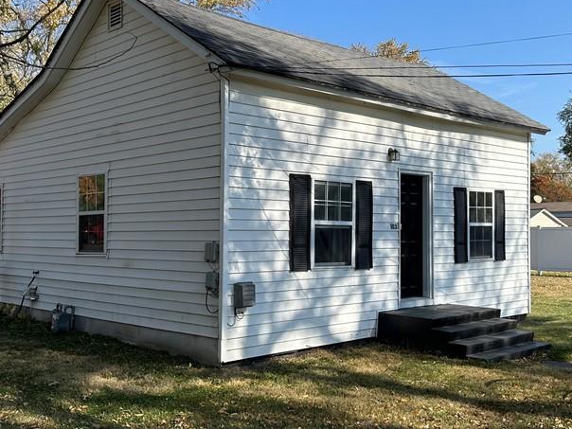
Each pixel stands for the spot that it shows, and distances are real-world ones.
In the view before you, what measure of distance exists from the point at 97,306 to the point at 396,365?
14.4 ft

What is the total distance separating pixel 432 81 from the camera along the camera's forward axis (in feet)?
40.1

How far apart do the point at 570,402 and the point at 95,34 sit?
25.9 feet

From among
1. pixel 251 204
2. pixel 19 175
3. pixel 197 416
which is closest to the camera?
pixel 197 416

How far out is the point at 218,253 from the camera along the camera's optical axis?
7.48 m

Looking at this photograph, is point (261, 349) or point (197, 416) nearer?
point (197, 416)

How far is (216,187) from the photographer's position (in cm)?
760

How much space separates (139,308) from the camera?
8723mm

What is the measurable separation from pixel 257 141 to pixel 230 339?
235 centimetres

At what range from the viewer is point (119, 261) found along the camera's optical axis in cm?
908

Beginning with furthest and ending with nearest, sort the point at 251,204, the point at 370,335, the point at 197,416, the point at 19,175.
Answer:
1. the point at 19,175
2. the point at 370,335
3. the point at 251,204
4. the point at 197,416

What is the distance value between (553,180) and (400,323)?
173 feet

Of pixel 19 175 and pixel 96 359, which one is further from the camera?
pixel 19 175

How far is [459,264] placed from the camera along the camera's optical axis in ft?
34.7

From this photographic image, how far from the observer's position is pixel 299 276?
8.30 m

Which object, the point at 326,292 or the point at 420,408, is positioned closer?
the point at 420,408

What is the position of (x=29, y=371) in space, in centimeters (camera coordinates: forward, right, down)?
(737, -288, 177)

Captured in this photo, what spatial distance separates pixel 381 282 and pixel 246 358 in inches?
101

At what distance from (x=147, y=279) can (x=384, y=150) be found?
3785 mm

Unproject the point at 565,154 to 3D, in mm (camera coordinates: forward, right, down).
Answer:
(47057, 19877, -4256)

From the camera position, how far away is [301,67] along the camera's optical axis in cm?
856

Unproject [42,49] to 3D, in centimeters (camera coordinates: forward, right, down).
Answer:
(2223, -835, -564)

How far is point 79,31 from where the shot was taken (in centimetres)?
976
